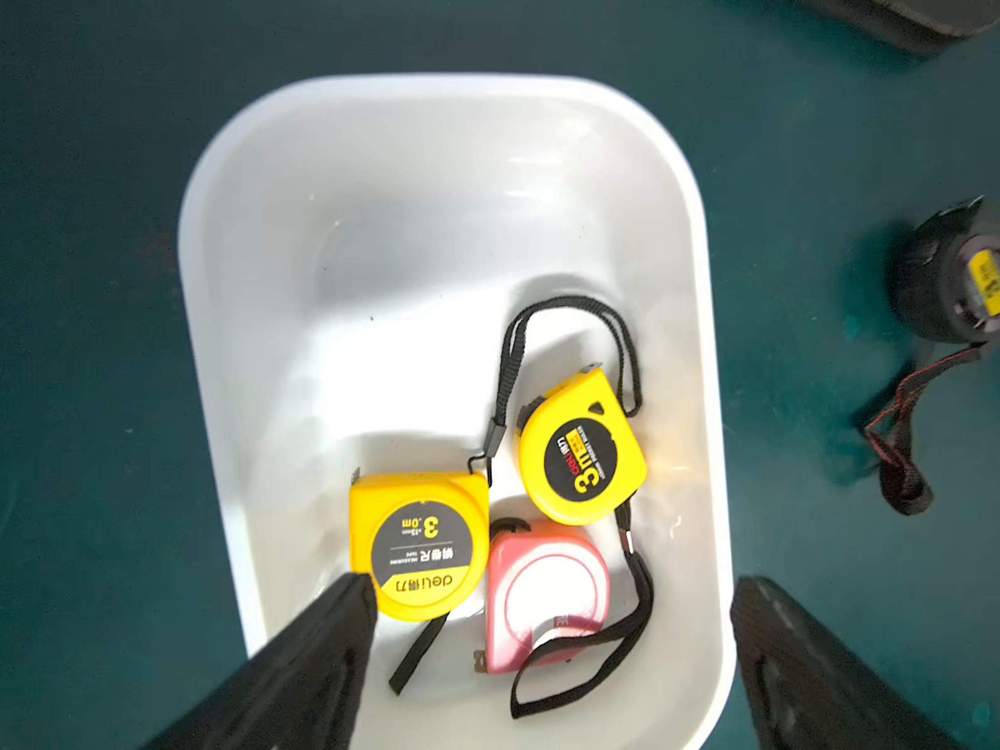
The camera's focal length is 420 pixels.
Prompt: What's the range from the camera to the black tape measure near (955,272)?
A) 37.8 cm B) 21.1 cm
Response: B

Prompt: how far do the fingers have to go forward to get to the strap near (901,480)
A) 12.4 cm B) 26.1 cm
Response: A

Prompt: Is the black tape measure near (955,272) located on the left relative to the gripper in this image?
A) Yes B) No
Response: B

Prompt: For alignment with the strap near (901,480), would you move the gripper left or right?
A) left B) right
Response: B

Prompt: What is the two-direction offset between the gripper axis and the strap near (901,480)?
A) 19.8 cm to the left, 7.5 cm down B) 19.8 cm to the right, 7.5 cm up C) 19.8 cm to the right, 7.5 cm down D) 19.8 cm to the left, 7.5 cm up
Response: C

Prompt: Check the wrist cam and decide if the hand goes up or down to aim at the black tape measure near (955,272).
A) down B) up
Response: B

